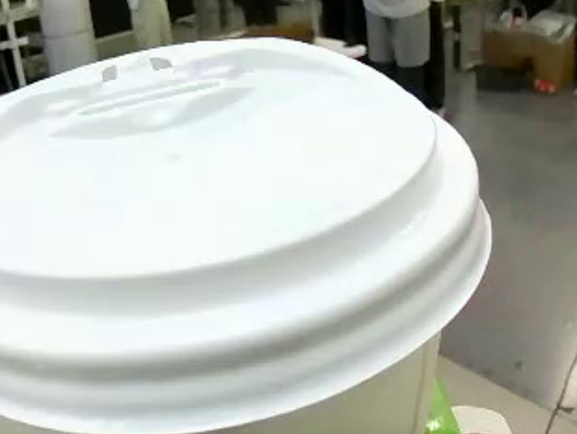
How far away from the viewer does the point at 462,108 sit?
4146 mm

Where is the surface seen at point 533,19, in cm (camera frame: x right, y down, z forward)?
(174.0, -133.5, 440.1)

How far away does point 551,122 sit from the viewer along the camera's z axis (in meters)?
3.863

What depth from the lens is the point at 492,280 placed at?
2483 mm

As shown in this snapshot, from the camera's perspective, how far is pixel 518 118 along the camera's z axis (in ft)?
13.003

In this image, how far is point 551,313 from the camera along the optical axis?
2257 mm

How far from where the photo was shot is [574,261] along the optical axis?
252.6 cm

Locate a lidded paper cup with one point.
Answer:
[192,228]

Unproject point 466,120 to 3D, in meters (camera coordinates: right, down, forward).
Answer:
(1.078, -0.566, 3.967)

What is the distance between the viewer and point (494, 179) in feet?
10.571

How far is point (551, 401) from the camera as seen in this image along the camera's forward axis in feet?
6.185
